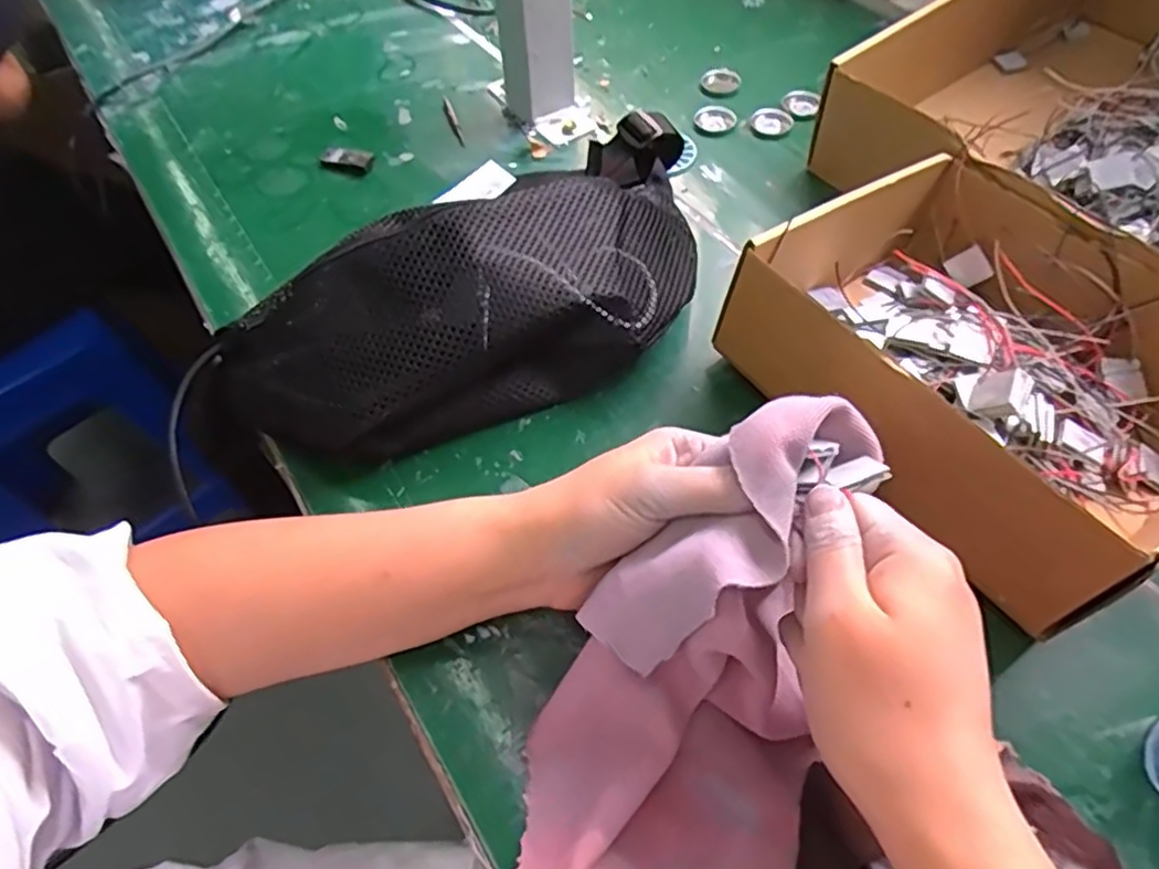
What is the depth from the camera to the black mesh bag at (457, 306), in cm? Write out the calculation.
Edge pixels: (229, 410), (686, 218)
Actual span across the line of sight: about 27.4 cm
Span in the image = sqrt((686 - 229)^2 + (410 - 218)^2) = 496 px
Focal length: about 690 px
Distance from the camera = focal length * actual span / span in the image = 690 * 27.4 / 496 = 38.1 cm
